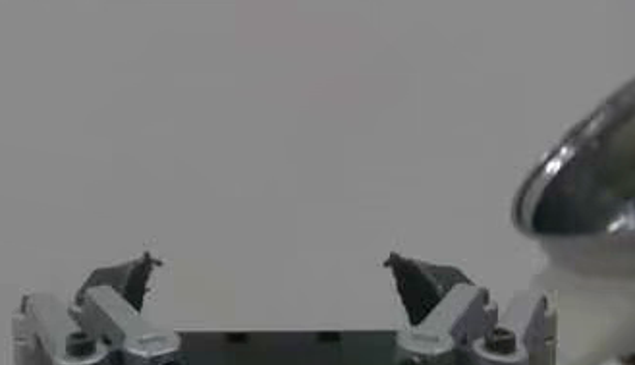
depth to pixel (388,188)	26.3 inches
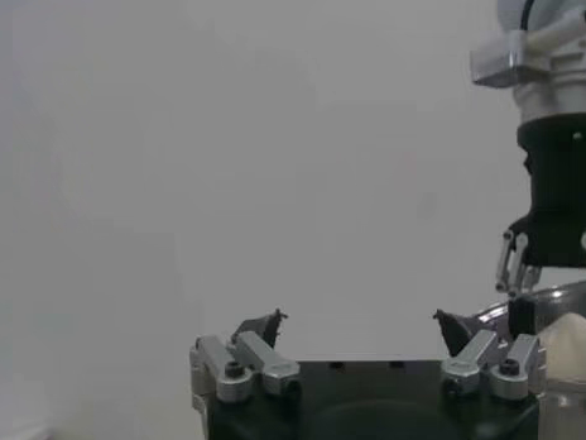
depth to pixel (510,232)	12.3 inches
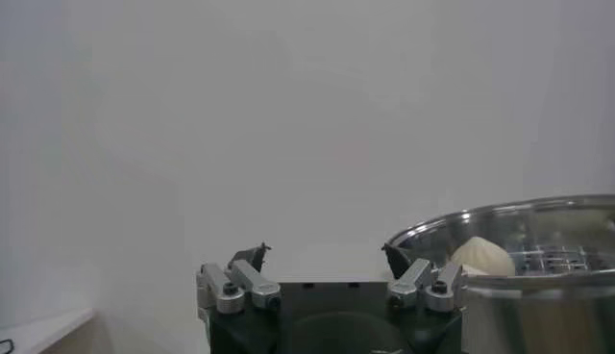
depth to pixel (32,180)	25.9 inches
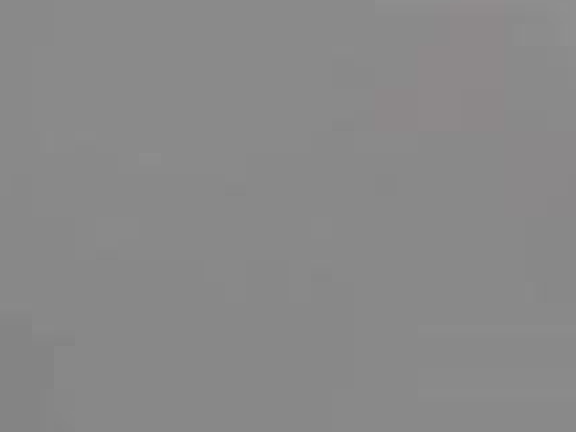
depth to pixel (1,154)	27.8 inches
